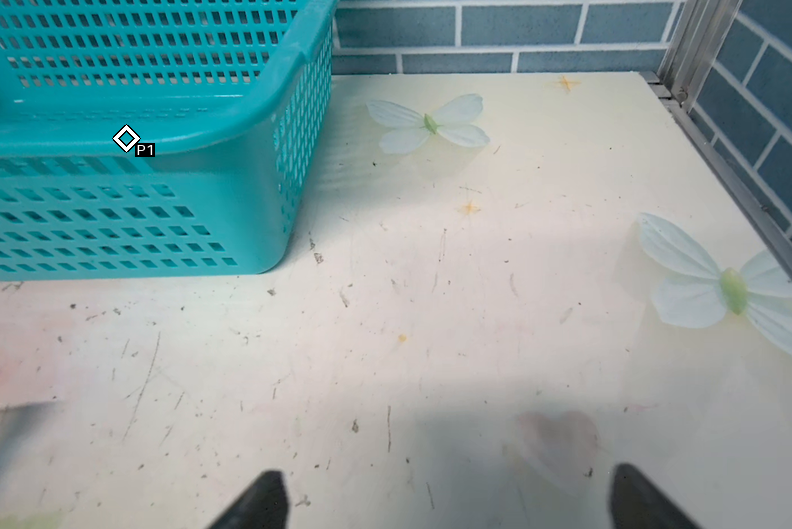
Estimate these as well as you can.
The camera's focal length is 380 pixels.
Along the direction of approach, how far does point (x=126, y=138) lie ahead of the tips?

3 inches

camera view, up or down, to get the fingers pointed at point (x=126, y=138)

Up

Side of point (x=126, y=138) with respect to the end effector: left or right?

Left

